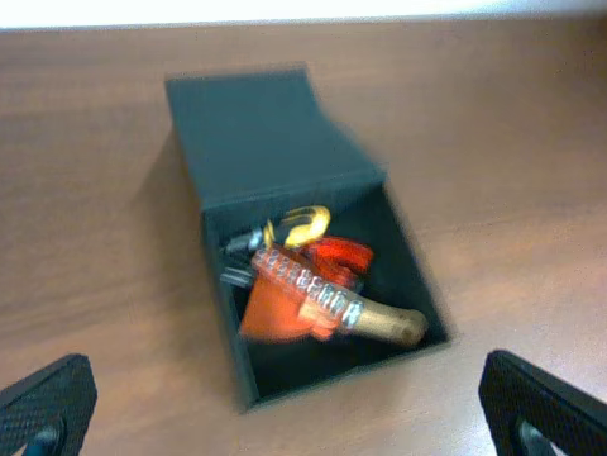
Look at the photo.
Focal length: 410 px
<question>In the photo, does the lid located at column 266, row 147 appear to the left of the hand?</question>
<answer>yes</answer>
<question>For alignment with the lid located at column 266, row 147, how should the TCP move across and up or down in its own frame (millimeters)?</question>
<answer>The sideways and vertical offset from the gripper's axis to the lid located at column 266, row 147 is 29 mm left and 55 mm down.</answer>
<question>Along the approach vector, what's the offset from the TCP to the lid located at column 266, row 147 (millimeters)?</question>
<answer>Something like 405 mm.</answer>
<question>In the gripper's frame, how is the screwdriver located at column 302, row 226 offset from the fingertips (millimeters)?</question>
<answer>Move 13 mm right, 119 mm down and 327 mm forward.</answer>
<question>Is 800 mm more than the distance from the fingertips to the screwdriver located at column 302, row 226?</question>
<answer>yes</answer>
